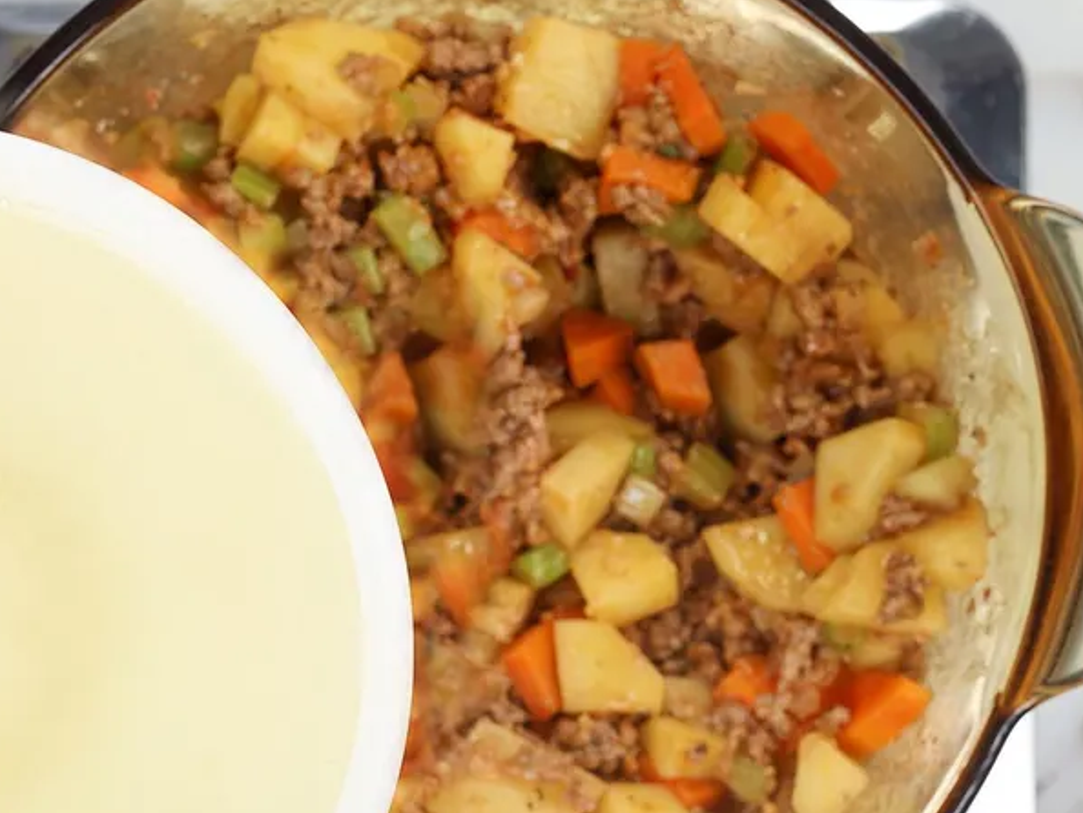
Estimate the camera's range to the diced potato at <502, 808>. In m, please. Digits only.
0.563
